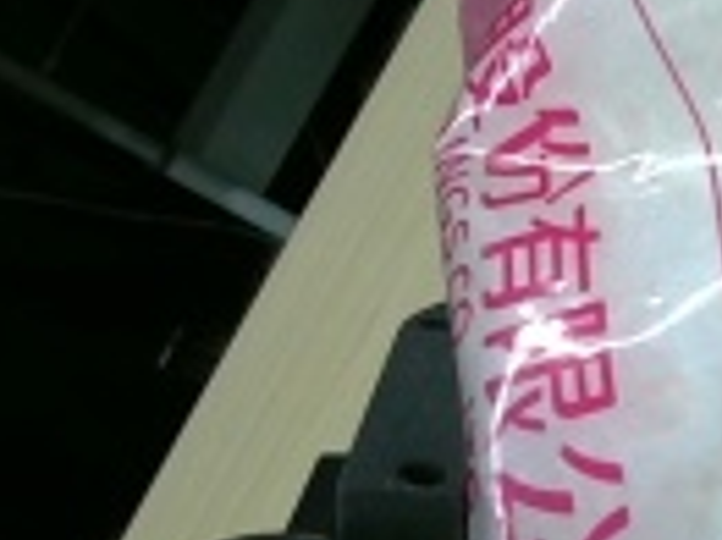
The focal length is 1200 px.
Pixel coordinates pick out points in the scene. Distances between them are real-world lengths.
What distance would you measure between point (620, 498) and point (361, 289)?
381 mm

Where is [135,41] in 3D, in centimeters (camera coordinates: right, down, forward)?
(-27.7, -28.9, 167.5)

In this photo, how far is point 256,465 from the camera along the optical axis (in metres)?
0.463

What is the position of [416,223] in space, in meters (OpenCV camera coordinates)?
(0.022, -0.017, 0.447)

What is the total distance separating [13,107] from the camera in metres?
1.557

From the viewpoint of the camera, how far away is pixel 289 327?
499mm

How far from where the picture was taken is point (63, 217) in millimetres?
1695

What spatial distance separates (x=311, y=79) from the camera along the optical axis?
165.6 centimetres

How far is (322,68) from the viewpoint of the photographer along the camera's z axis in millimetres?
1651

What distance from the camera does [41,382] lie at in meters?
1.629

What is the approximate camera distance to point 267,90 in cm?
165.9

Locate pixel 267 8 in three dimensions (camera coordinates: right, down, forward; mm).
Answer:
(-109, -333, 1645)

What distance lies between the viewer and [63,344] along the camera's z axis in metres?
1.629

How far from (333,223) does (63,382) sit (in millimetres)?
1189

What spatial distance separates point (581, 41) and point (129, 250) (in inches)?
65.67
